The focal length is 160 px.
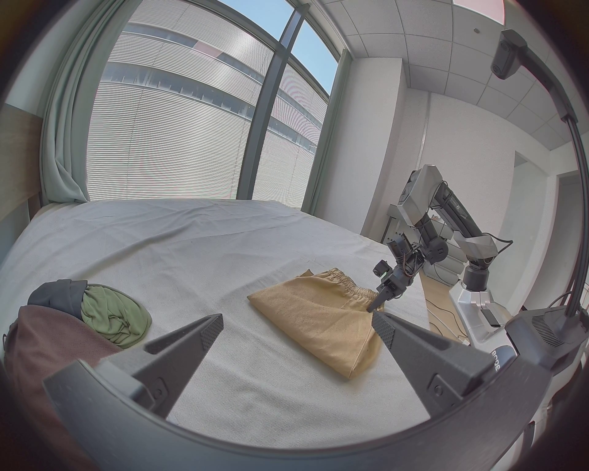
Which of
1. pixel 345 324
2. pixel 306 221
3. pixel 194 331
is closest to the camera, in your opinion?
pixel 194 331

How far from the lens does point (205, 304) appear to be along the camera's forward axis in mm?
273

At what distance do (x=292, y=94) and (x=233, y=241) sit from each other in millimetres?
1771

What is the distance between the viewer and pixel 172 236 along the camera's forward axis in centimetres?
45.9

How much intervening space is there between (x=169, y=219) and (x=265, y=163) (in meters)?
1.18

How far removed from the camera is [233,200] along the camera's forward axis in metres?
1.25

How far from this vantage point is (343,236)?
1033 mm

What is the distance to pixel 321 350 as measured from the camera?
21.8cm

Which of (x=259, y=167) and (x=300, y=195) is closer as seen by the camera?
(x=259, y=167)

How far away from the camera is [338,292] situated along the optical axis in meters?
0.38

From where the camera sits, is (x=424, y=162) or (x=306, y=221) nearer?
(x=306, y=221)

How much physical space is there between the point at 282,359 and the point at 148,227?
61.5 cm

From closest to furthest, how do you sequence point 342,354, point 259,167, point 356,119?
1. point 342,354
2. point 259,167
3. point 356,119

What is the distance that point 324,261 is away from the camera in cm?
58.5

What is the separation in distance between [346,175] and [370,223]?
0.82 metres

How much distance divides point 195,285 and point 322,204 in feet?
6.86

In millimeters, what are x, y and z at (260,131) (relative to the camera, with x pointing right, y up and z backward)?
(-308, 961, -1279)

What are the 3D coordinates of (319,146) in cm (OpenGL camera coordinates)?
(32.7, 119.3, -192.0)

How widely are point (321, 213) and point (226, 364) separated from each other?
2.18m

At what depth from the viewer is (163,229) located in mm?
481

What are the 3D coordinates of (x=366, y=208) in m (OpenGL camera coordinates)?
(0.930, 0.356, -1.940)

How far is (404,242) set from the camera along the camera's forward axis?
1.116 feet
